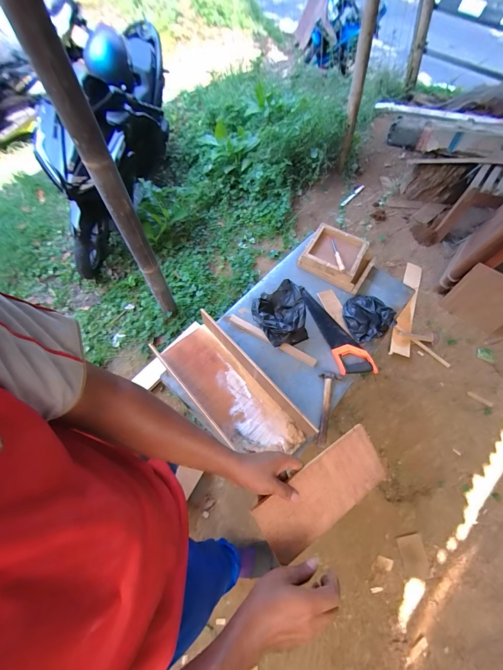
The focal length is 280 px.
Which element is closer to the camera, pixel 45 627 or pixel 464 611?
pixel 45 627

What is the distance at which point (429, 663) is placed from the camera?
3.569 feet

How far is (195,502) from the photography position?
133.3cm

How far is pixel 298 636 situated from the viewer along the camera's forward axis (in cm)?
36.1

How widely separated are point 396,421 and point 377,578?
0.693 meters

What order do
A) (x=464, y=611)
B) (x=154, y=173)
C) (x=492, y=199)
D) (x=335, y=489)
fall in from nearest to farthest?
(x=335, y=489) → (x=464, y=611) → (x=492, y=199) → (x=154, y=173)

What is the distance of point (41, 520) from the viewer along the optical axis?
22.8cm

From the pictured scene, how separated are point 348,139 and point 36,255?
2.381 meters

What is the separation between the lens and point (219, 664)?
334 mm

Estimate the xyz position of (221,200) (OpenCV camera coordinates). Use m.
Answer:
(-0.226, -1.013, 2.098)

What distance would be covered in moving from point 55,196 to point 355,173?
7.994 feet

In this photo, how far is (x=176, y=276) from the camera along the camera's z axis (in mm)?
1736

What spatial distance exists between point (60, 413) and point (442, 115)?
2.703 metres

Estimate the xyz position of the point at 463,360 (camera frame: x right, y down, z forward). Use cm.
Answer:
(124.5, 14.8, 163.4)

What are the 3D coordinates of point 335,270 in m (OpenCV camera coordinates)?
(0.332, -0.256, 1.094)

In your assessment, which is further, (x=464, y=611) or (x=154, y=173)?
(x=154, y=173)

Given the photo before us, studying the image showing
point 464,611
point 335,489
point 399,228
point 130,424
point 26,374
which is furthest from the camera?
point 399,228

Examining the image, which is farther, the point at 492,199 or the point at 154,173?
the point at 154,173

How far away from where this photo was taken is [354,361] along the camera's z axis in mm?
993

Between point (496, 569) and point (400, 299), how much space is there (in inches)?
49.81

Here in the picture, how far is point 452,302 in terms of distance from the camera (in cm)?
172.3

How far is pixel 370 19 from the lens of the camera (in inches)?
64.35

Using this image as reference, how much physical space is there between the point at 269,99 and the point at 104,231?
1617mm
